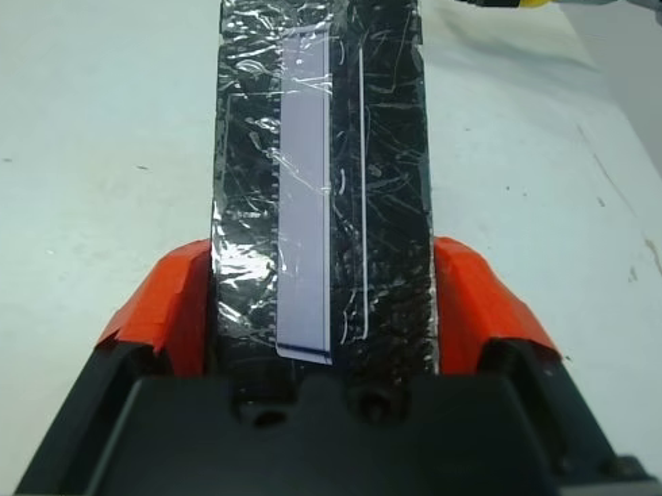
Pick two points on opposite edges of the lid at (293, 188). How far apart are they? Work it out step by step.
Actual span ≈ 6.0 cm
Endpoints: (212, 188), (430, 188)
Span in the image = 430 − 212 = 218 px
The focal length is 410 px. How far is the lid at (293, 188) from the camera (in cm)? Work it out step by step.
Depth = focal length × actual span / span in the image = 410 × 6.0 / 218 = 11.3 cm
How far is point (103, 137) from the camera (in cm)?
17.3
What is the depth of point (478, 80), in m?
0.28
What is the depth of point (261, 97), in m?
0.12
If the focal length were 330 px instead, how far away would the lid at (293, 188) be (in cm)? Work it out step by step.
Depth = focal length × actual span / span in the image = 330 × 6.0 / 218 = 9.1 cm
